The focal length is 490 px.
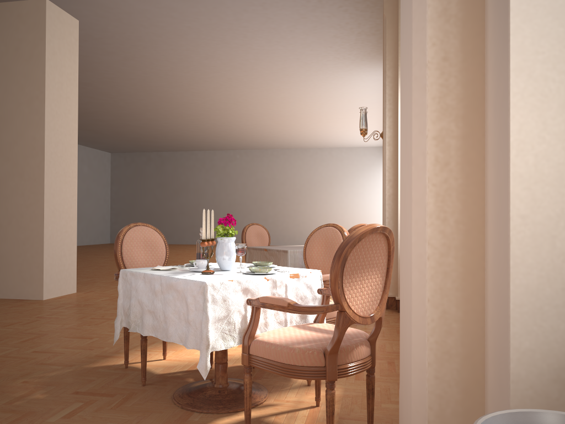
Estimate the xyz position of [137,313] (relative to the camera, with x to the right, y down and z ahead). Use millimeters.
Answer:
(-740, 488, 2490)

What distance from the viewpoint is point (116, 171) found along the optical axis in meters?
21.6

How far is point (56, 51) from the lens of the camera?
19.9 feet

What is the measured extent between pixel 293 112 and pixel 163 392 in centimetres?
1165

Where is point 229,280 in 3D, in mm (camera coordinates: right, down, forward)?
(-236, 281, 2194)

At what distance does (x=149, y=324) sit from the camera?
94.9 inches

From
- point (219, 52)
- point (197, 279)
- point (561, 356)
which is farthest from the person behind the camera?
point (219, 52)

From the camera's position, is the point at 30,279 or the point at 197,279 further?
the point at 30,279

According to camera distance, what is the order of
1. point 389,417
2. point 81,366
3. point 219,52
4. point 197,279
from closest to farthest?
1. point 197,279
2. point 389,417
3. point 81,366
4. point 219,52

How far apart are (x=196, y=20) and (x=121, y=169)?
1531 cm

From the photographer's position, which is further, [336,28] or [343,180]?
[343,180]

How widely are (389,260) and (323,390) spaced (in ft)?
3.32

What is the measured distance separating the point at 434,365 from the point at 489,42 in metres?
0.69

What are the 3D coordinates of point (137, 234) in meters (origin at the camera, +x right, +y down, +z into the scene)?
(-0.96, 0.11, 3.25)

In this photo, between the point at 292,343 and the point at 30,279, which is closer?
the point at 292,343

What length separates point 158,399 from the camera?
257 centimetres

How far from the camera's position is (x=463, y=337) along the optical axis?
3.41ft

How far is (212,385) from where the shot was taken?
263 centimetres

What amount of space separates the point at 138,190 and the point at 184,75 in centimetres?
1211

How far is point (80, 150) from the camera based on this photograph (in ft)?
63.9

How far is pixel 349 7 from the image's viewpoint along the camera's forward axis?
696 cm

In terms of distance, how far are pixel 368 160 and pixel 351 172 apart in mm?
810

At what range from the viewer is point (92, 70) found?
9.93 meters
